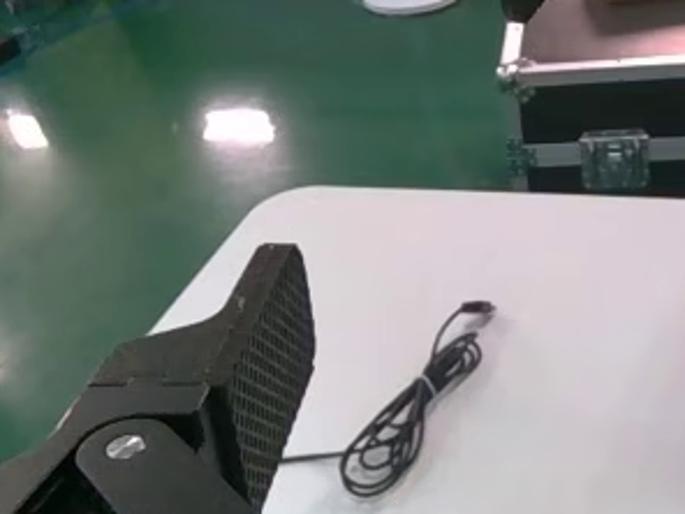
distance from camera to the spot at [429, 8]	329.5 cm
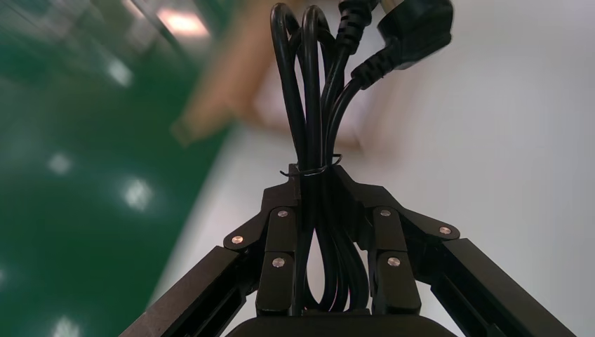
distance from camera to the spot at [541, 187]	42.0 cm
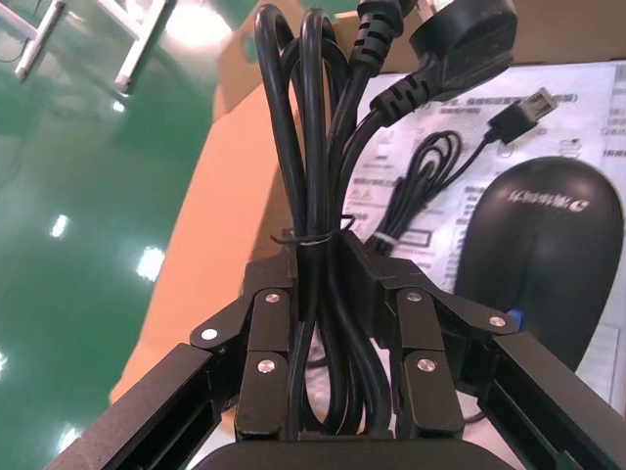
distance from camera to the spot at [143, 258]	140.9 cm
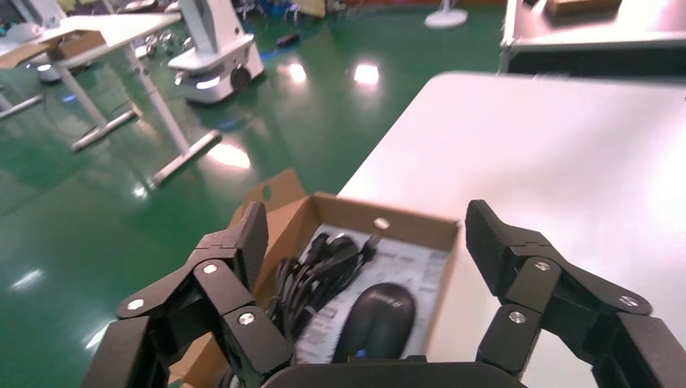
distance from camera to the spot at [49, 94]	308.7 cm
